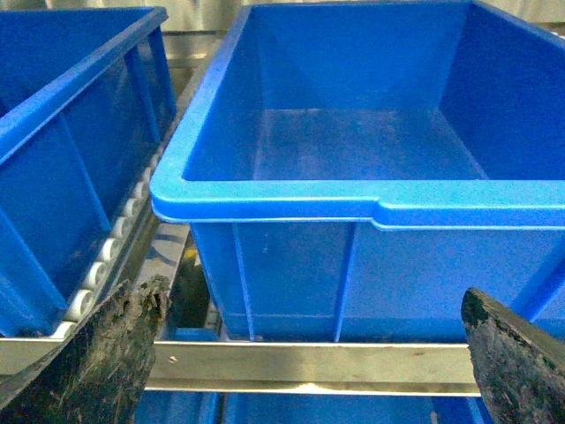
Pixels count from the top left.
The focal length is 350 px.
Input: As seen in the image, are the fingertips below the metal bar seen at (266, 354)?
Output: No.
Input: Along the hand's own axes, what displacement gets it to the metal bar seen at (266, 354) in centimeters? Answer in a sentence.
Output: The gripper-frame move from the fingertips to the metal bar seen at (266, 354) is 2.1 centimeters to the left, 16.0 centimeters down and 10.7 centimeters forward.
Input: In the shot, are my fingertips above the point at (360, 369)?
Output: Yes.
